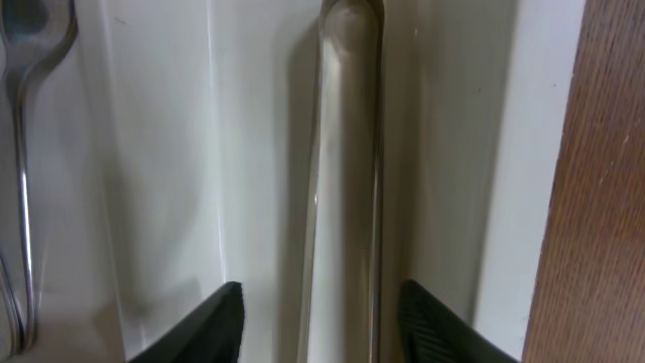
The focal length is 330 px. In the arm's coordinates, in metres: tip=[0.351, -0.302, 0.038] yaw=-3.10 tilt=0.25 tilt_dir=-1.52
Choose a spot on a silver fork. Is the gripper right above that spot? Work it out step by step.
Silver fork: at (38, 29)
Spot straight below the gripper: (321, 243)
Offset right in the picture ≈ -0.100 m
Offset up in the picture ≈ 0.080 m
Picture right, in the arm's axes = (cos(yaw), sin(yaw)) = (cos(-3.10), sin(-3.10)) = (-0.999, -0.042)
Picture up, in the arm's axes = (-sin(yaw), cos(yaw)) = (0.042, -0.999)
Move = offset right × picture right + offset up × picture up = -0.100 × (-0.999, -0.042) + 0.080 × (0.042, -0.999) = (0.103, -0.076) m
Goal = tip + move = (0.351, -0.302) + (0.103, -0.076) = (0.454, -0.378) m
Length of the move = √(0.103² + (-0.076)²) = 0.128 m
Lined up (within 0.02 m)? 0.128 ≥ 0.02, so no
